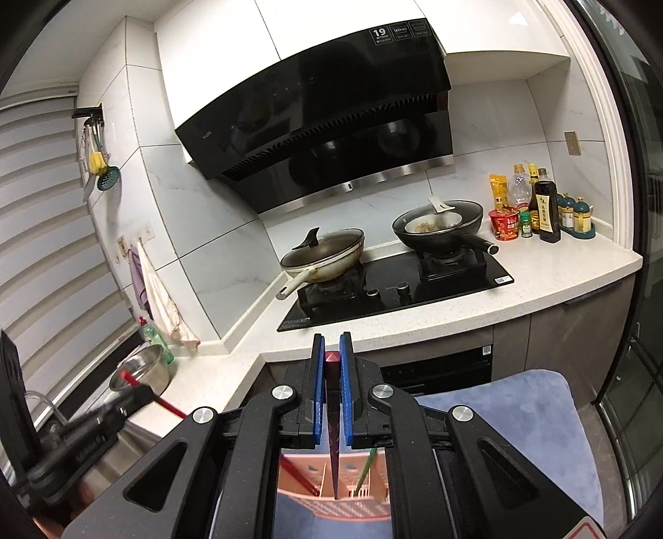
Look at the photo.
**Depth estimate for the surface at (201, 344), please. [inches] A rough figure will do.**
I'd estimate 32 in.

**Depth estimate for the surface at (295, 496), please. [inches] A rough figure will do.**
I'd estimate 9 in.

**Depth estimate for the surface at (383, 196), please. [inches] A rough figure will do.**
I'd estimate 42 in.

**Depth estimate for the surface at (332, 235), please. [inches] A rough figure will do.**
I'd estimate 38 in.

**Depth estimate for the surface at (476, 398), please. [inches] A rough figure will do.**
I'd estimate 16 in.

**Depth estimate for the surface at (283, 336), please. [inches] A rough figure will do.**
I'd estimate 31 in.

